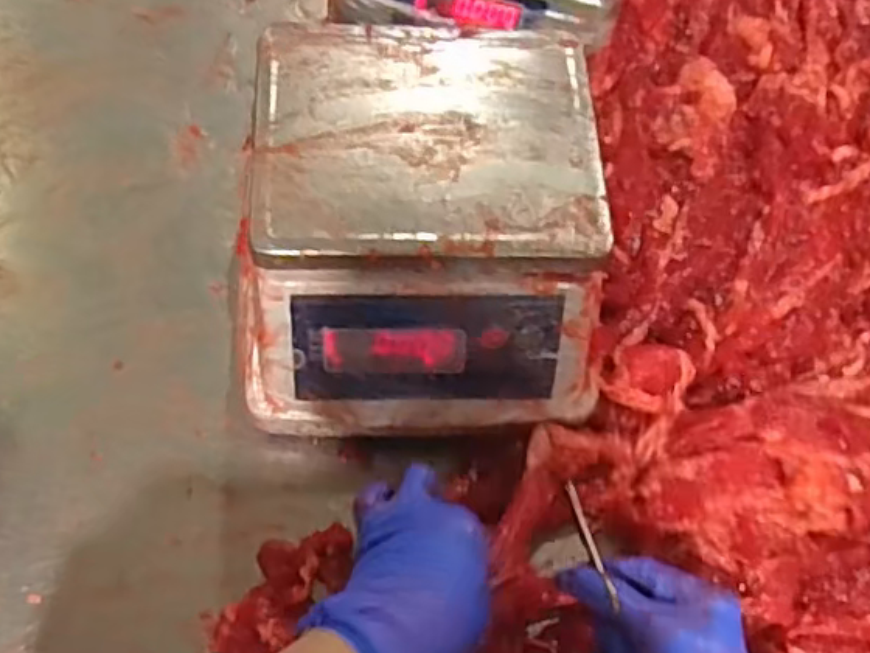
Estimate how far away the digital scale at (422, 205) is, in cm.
55.7
